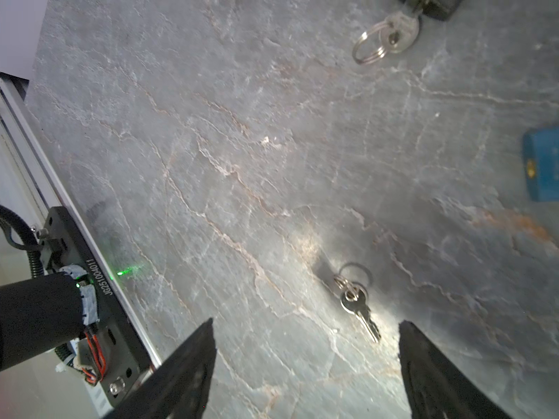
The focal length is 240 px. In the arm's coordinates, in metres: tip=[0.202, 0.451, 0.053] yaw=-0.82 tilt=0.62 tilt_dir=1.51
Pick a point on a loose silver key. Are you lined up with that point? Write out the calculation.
Loose silver key: at (357, 306)
Spot straight below the gripper: (335, 296)
Gap right in the image ≈ 0.011 m
Gap up in the image ≈ -0.002 m
Image right, in the arm's axes = (cos(yaw), sin(yaw)) = (cos(-0.82), sin(-0.82)) = (0.682, -0.731)
Image up, in the arm's axes = (-sin(yaw), cos(yaw)) = (0.731, 0.682)
Move = gap right · image right + gap up · image up = 0.011 · (0.682, -0.731) + (-0.002) · (0.731, 0.682) = (0.006, -0.009) m
Goal = tip + move = (0.202, 0.451) + (0.006, -0.009) = (0.208, 0.442) m
Length of the move = √(0.006² + (-0.009)²) = 0.011 m
Lined up (within 0.02 m)? 0.011 < 0.02, so yes
